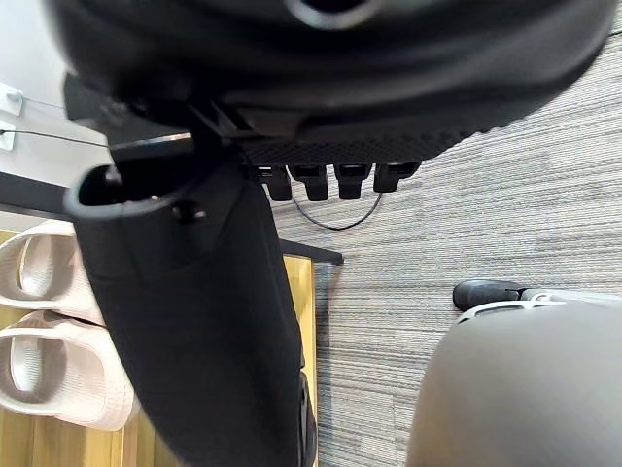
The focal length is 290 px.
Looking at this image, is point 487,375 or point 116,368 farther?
point 116,368

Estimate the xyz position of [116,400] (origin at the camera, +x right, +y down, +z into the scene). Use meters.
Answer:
(-0.161, 0.130, 0.234)

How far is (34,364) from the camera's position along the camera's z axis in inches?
11.08

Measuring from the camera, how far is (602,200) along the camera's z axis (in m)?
0.469

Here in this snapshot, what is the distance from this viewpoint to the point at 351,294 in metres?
0.660

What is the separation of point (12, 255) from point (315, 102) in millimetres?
415

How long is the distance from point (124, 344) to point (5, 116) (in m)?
1.221

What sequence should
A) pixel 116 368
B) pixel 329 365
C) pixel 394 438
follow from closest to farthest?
pixel 116 368
pixel 394 438
pixel 329 365

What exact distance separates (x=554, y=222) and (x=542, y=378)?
19.84 inches

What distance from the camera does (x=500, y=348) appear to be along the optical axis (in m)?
0.093

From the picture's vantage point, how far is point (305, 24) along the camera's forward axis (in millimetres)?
37

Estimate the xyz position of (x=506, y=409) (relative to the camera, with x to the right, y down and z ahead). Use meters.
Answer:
(0.067, 0.061, 0.104)

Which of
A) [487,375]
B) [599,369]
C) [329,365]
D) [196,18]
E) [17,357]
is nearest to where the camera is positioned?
[196,18]

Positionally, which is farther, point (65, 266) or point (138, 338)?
point (65, 266)

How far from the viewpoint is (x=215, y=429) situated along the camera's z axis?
0.057 meters

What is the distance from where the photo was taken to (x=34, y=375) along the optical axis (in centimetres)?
28.2

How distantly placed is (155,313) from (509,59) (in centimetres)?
6.6

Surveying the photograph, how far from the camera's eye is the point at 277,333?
6.0 centimetres

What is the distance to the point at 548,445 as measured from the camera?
90 mm

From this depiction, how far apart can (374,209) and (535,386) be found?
56.8 centimetres

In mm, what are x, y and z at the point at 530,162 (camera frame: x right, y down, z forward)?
(380, -133, 524)

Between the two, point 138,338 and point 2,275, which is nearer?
point 138,338

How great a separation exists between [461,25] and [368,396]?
0.683 metres
